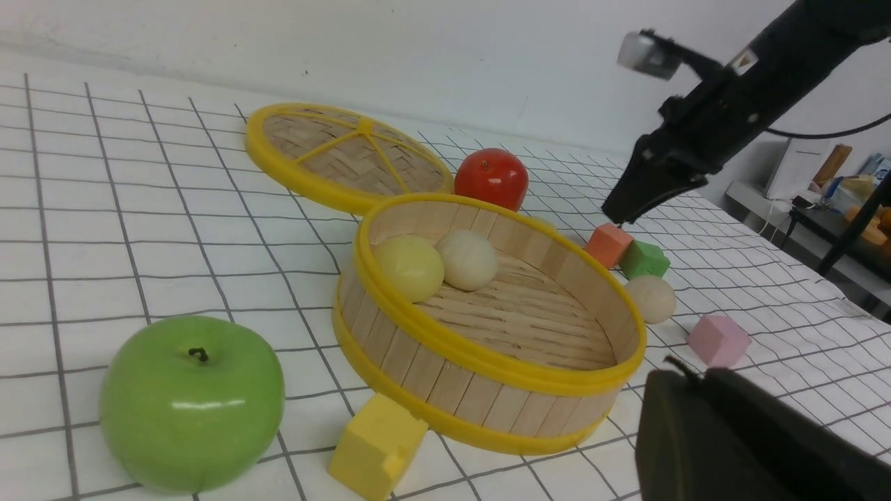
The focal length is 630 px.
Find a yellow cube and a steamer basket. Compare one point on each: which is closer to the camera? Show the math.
Yellow cube: pixel (381, 437), depth ~ 32.0 cm
Steamer basket: pixel (505, 360), depth ~ 35.7 cm
Comparison: 32.0 < 35.7
Closer: yellow cube
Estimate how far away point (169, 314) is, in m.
0.383
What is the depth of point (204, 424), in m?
0.264
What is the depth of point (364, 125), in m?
0.664
